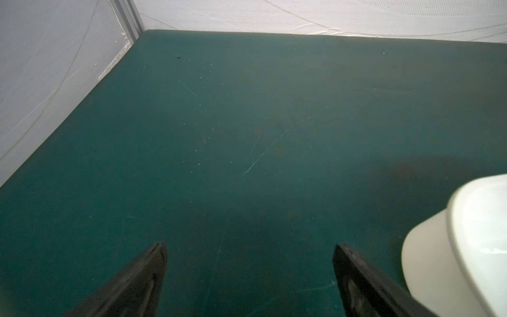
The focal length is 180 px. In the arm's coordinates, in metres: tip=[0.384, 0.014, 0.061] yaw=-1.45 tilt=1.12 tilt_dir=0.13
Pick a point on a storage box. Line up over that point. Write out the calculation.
Storage box: pixel (452, 260)
Going straight down, the gripper lands at: (252, 268)
Offset right in the picture ≈ 0.101 m
Offset up in the picture ≈ -0.003 m
Picture right, in the arm's axes = (cos(yaw), sin(yaw)) = (cos(-1.45), sin(-1.45)) = (0.121, -0.993)
Picture up, in the arm's axes = (-sin(yaw), cos(yaw)) = (0.993, 0.121)
Move = offset right × picture right + offset up × picture up = 0.101 × (0.121, -0.993) + (-0.003) × (0.993, 0.121) = (0.009, -0.101) m
Goal = tip + move = (0.384, 0.014) + (0.009, -0.101) = (0.393, -0.087) m
Distance to move = √(0.009² + (-0.101)²) = 0.101 m
Lined up before the move (within 0.02 m)? 0.101 ≥ 0.02, so no
